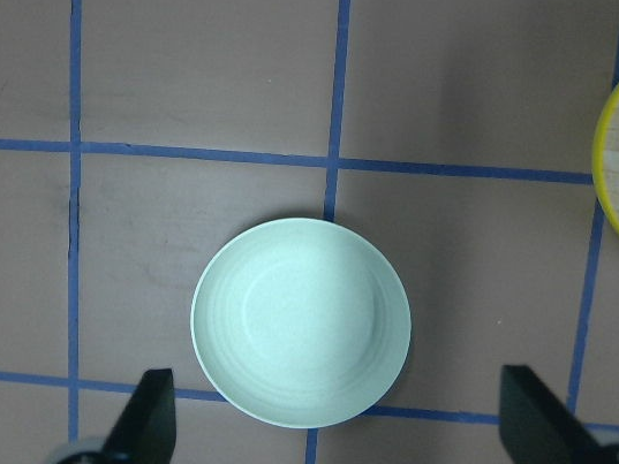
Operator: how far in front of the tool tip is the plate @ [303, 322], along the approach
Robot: 13.2 inches
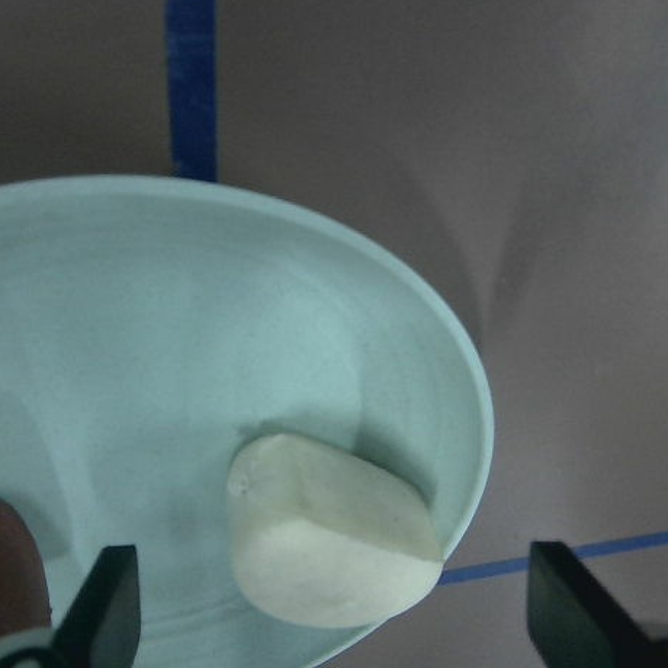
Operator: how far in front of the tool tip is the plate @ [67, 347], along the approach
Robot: 0.3 inches
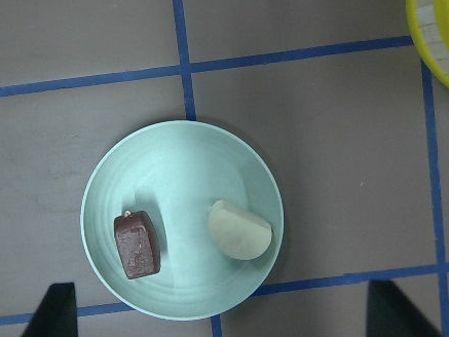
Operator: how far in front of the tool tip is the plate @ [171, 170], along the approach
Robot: 12.7 inches
